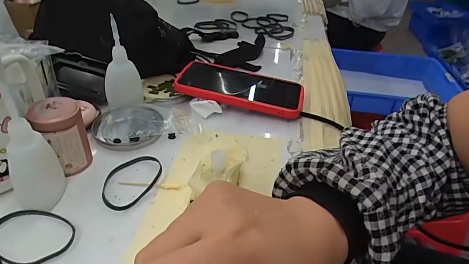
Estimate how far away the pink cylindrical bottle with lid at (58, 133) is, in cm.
31.9
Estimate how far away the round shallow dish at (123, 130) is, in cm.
38.7
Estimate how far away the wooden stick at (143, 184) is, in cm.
31.8
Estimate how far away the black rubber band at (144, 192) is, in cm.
32.0
